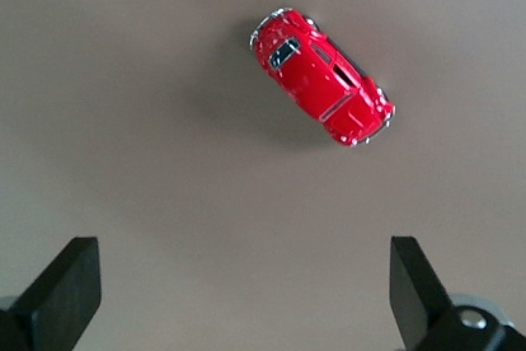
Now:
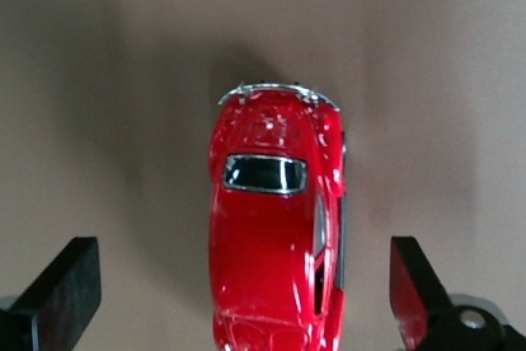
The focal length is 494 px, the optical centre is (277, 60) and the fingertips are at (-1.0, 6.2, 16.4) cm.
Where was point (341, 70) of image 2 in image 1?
out of view
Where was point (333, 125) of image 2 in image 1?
[295, 14]
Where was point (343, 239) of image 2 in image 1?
[350, 54]
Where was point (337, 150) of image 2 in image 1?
[305, 21]
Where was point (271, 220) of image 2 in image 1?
[302, 64]
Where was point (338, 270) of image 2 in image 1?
[358, 67]
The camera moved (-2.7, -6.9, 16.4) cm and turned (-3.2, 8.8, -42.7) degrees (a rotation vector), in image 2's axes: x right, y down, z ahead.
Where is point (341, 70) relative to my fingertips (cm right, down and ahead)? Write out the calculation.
Match in image 1: out of view, so can't triangulate
Estimated depth: about 16.6 cm
Right of the camera = (x - centre x) * depth / focal length = (341 - 277) * 16.6 / 494 = 2.2 cm
Down from the camera = (y - centre y) * depth / focal length = (70 - 60) * 16.6 / 494 = 0.3 cm
From the fingertips = (right, down, depth) - fingertips = (2.2, 0.3, 16.6) - (-1.0, 6.2, 16.4) = (3.2, -5.9, 0.2) cm
Between the fingers? no
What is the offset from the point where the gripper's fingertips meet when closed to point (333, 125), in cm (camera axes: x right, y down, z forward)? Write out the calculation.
Match in image 1: (295, 14)
Lens distortion: small
With the camera's turn undone = (295, 14) rotated by (3.2, -8.8, 42.7) degrees = (262, -14)
Shift in y = -14 - 125 = -139 px
Pixels from centre = -14 - 60 = -74 px
Depth = (focal length * move down - pixels from centre * move ahead) / shift = (494 * (-6.9) - (-74) * 16.4) / (-139) = (-3408.6 - (-1213.6)) / (-139) = -2195 / (-139) = 15.8 cm
Right of the camera = (x - centre x) * depth / focal length = (333 - 277) * 15.8 / 494 = 1.8 cm
Down from the camera = (y - centre y) * depth / focal length = (125 - 60) * 15.8 / 494 = 2.1 cm
From the fingertips = (right, down, depth) - fingertips = (1.8, 2.1, 15.8) - (-1.0, 6.2, 16.4) = (2.8, -4.1, -0.6) cm
Between the fingers? no
